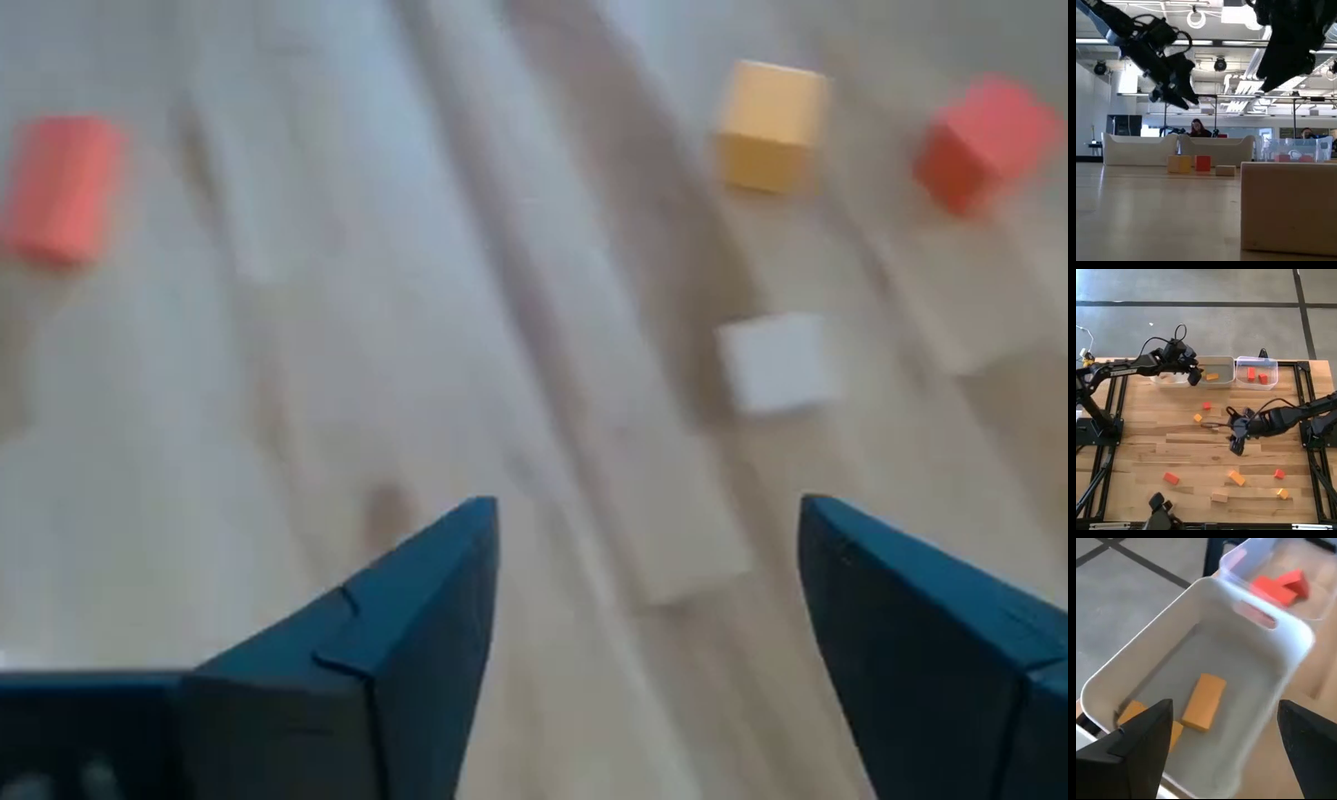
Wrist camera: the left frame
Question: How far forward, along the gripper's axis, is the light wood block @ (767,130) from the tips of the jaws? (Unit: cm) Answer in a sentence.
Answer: The gripper's remaining advance to be level with the light wood block @ (767,130) is 16.4 centimetres.

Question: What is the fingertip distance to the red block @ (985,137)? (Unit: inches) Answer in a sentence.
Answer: The straight-line distance between the gripper tips and the red block @ (985,137) is 7.9 inches.

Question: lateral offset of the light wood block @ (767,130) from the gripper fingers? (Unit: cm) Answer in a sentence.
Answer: The side offset from the fingertips to the light wood block @ (767,130) works out to 4.9 centimetres right.

